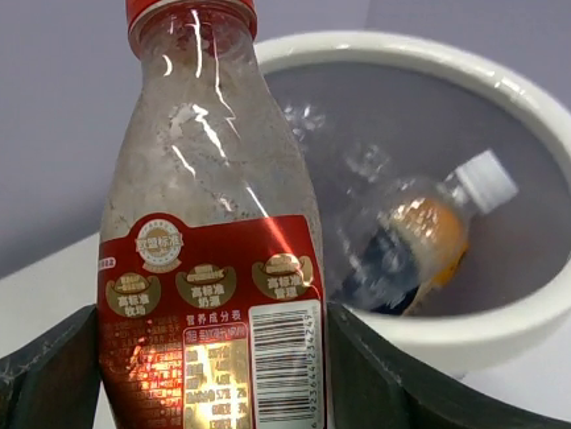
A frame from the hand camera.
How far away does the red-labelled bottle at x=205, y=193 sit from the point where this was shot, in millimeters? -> 138 mm.
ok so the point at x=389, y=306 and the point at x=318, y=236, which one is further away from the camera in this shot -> The point at x=389, y=306.
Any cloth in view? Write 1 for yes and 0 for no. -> 0
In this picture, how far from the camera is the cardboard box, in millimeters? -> No cardboard box in view.
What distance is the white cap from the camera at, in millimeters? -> 330 mm.
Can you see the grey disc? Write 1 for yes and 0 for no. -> 0
